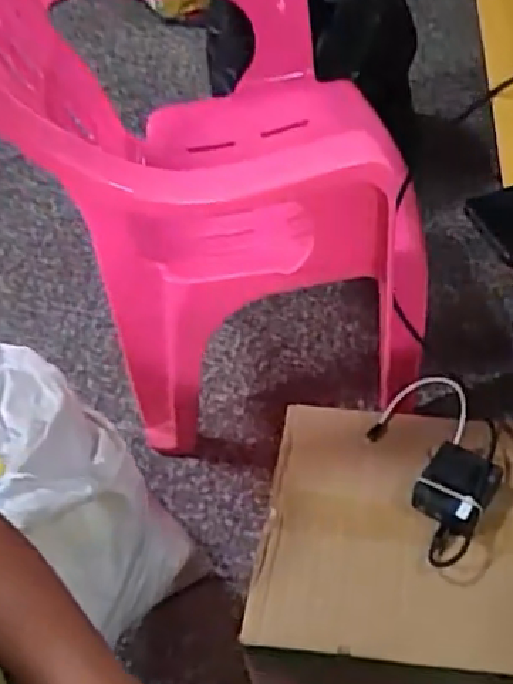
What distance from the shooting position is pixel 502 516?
837 mm

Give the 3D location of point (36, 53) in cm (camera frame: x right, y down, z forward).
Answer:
(-24.2, -32.0, 92.4)

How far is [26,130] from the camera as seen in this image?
705 millimetres

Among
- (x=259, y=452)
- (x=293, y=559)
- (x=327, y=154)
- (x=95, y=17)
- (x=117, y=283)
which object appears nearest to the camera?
(x=327, y=154)

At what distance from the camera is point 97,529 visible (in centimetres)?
81.5

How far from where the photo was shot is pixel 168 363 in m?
1.059

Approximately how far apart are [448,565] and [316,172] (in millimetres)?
406

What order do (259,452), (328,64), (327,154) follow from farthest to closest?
(328,64) → (259,452) → (327,154)

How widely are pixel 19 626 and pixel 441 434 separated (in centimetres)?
58.9

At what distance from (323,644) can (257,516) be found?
0.301m

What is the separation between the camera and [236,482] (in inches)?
42.98

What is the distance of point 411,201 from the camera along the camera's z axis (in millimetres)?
902

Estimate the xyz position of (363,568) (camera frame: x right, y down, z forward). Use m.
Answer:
(0.109, 0.228, 0.814)

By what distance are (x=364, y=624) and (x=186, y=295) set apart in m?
0.412

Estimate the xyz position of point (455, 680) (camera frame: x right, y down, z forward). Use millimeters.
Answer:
(189, 320, 754)

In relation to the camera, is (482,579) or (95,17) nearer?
(482,579)

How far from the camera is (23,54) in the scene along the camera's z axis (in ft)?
2.893

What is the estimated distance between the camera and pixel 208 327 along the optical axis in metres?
0.983

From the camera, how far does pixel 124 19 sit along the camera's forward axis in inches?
75.37

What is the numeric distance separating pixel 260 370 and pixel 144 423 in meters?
0.189

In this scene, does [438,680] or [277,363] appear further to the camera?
[277,363]

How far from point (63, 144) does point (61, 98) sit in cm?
23.4
